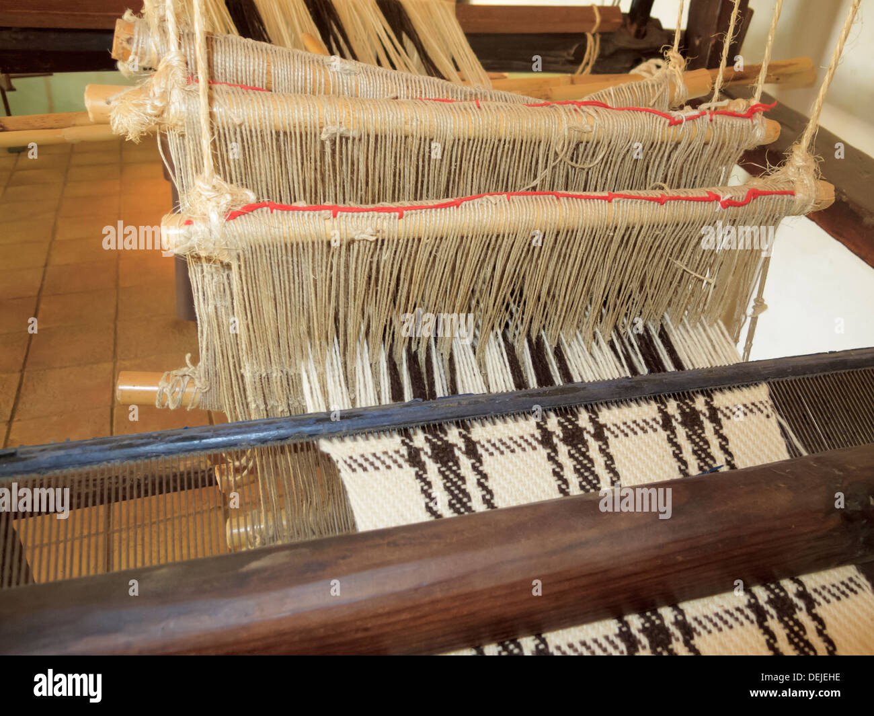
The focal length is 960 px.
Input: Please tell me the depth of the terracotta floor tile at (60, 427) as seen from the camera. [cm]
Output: Approx. 246.4 centimeters.
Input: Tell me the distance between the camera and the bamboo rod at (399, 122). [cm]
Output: Approx. 103.6 centimeters.
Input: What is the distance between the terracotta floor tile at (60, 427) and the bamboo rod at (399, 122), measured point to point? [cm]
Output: Approx. 175.7 centimeters.
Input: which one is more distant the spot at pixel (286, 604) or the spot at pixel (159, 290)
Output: The spot at pixel (159, 290).
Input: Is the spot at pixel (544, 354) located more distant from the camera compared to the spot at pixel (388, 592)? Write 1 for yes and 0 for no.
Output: 1
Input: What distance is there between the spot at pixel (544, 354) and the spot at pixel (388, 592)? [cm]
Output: Approx. 44.4 centimeters.
